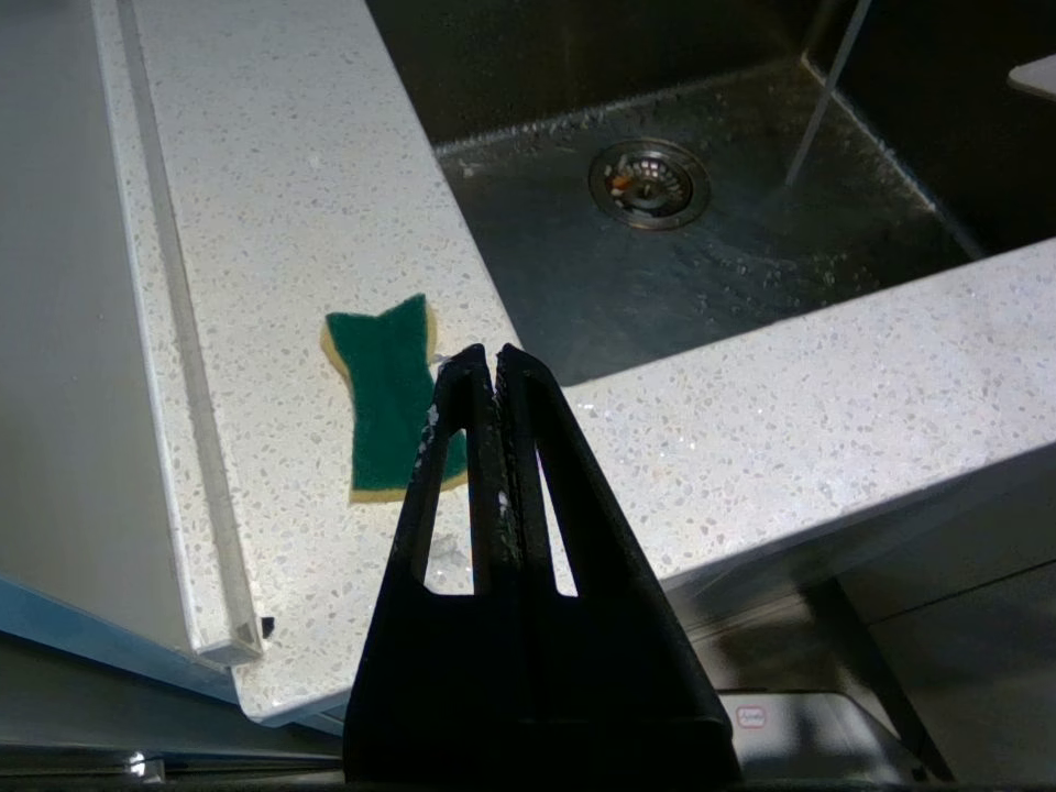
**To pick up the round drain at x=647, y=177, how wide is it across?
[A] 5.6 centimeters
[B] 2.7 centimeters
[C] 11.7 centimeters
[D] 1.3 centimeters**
[C] 11.7 centimeters

